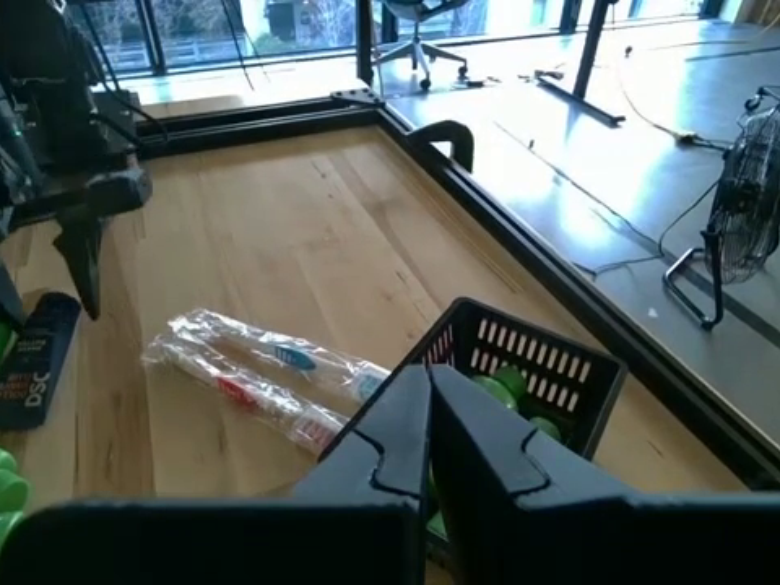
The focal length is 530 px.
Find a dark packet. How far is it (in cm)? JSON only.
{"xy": [13, 408], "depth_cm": 33.0}
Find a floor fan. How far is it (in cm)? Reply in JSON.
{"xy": [761, 156], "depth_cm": 155.0}
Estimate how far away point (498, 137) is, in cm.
277.5
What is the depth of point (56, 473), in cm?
30.4
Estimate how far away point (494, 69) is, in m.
3.483
